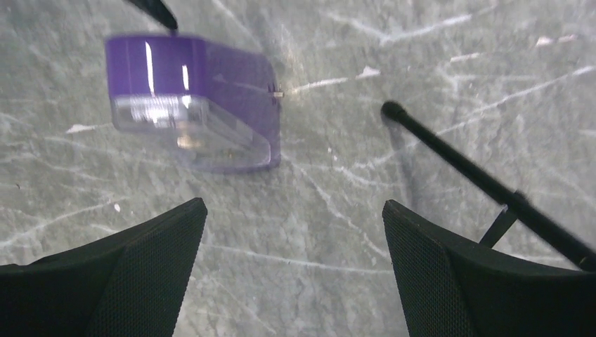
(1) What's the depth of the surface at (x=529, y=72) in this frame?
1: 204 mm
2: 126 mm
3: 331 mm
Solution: 3: 331 mm
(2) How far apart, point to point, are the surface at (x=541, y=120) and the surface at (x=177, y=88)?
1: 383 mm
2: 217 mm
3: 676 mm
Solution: 1: 383 mm
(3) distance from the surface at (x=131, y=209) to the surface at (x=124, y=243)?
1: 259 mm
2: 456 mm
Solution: 1: 259 mm
